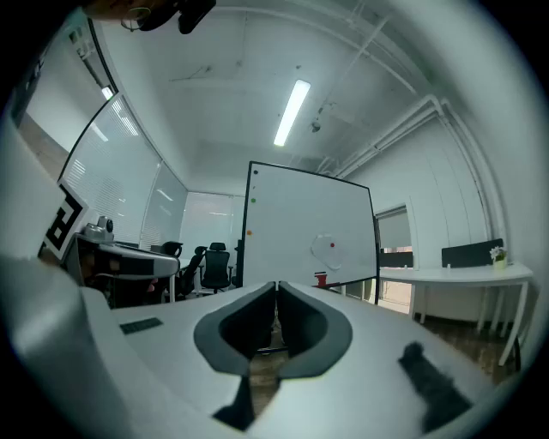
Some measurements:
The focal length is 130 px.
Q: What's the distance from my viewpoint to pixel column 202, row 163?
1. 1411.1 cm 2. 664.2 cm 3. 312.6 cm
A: 3
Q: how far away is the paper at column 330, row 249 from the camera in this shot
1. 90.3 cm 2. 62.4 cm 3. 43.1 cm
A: 1
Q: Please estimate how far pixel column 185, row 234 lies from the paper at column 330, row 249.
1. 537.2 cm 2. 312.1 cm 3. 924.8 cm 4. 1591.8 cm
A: 2
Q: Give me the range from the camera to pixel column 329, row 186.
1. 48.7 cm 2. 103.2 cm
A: 2
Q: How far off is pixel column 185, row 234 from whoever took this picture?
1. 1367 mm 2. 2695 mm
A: 2
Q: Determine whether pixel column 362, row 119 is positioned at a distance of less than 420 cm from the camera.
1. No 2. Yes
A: 2
